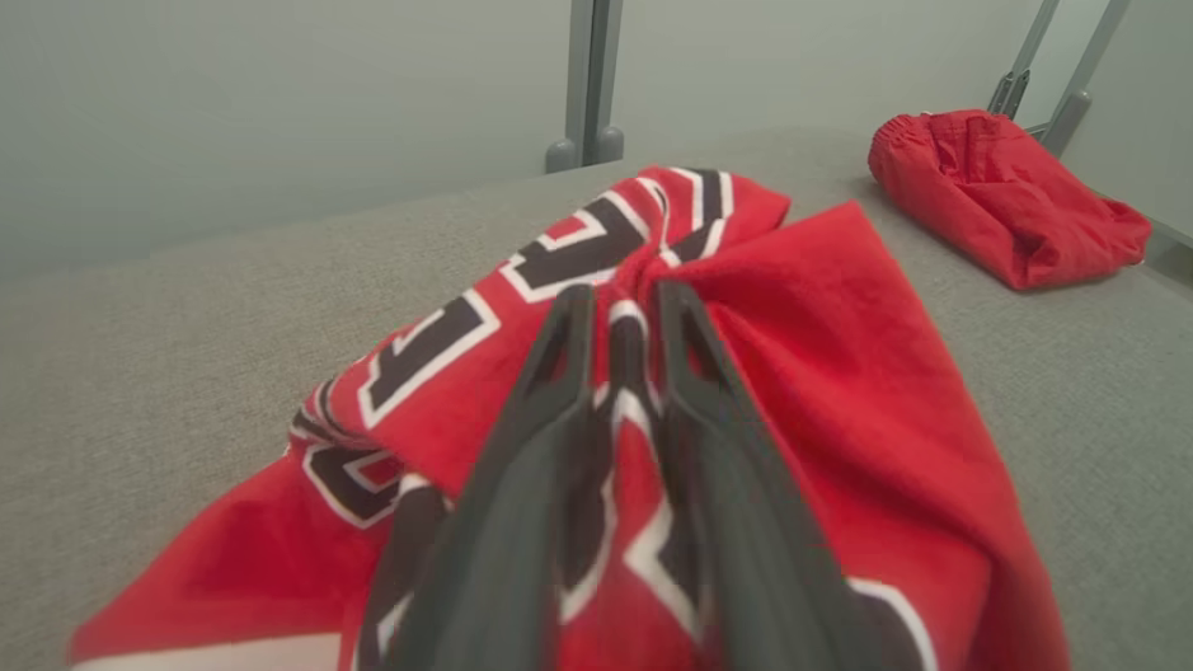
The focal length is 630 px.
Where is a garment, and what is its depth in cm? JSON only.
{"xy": [968, 173], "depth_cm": 43.2}
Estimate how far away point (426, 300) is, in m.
0.300
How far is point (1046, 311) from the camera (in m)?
0.355
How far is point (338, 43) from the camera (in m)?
0.566
